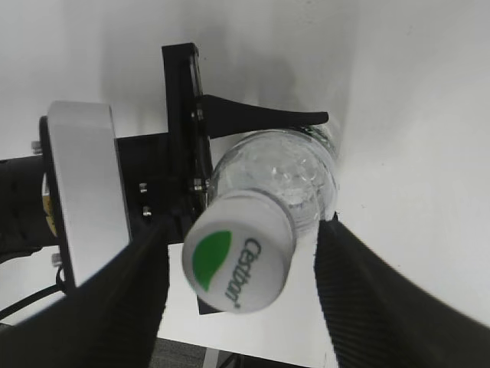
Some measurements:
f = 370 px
narrower than 70 millimetres, the white cap? (yes/no)
Answer:
yes
depth of the bottle
(in millimetres)
Answer:
159
